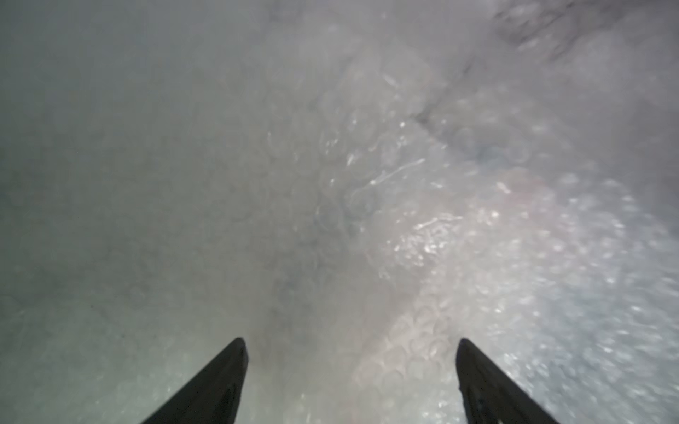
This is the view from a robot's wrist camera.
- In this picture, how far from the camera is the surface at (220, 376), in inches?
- 3.0 in from the camera.
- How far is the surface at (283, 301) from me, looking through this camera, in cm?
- I'd say 13.4 cm.
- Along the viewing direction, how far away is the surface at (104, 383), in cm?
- The surface at (104, 383) sits about 13.0 cm away.
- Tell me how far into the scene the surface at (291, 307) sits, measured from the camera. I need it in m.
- Depth: 0.135 m.
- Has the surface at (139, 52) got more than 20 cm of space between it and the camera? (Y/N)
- N
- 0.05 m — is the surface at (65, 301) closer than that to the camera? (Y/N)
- N
